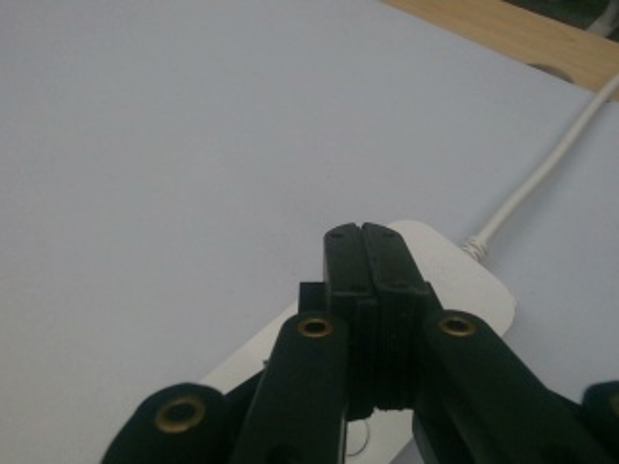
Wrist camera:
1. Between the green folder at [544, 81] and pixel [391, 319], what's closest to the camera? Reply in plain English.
I don't see the green folder anywhere in the frame.
2. What's the depth of pixel [378, 432] in this frame? Reply in plain English.
The camera sees pixel [378, 432] at a depth of 14.6 cm.
3. Where in the image can you see the power strip?
[474, 281]
4. Is pixel [325, 126] farther from the camera than pixel [207, 33], or is it the other way around? Reply in plain English.
Measured from the camera, the farther of pixel [325, 126] and pixel [207, 33] is pixel [207, 33].
